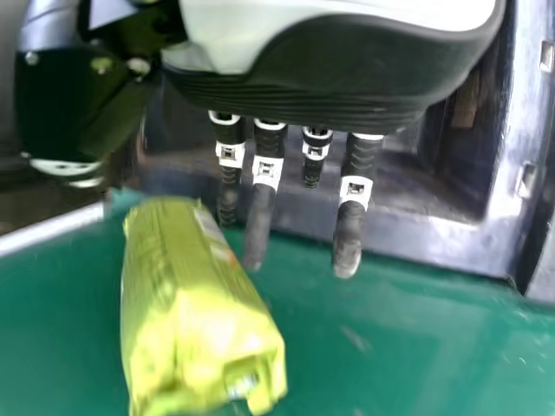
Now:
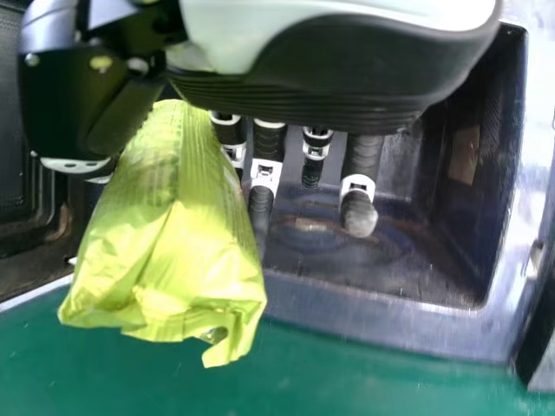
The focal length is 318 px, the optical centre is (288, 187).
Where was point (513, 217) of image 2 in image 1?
[507, 144]
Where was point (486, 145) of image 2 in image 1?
[484, 89]
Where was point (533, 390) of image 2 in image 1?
[532, 300]
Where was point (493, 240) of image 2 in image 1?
[490, 167]
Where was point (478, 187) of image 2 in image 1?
[477, 128]
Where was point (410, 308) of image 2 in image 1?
[418, 220]
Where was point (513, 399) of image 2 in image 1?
[513, 310]
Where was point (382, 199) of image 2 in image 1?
[389, 151]
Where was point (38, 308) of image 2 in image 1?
[75, 230]
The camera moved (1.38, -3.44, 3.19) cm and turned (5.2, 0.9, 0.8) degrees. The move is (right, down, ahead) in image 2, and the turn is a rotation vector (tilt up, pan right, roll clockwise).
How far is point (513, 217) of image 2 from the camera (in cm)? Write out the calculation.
Match in image 1: (507, 144)
Lens distortion: too large to triangulate
Estimated depth ≈ 16.2 cm
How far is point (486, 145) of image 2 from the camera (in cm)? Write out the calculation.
Match in image 1: (484, 89)
Lens distortion: too large to triangulate
Estimated depth ≈ 22.4 cm
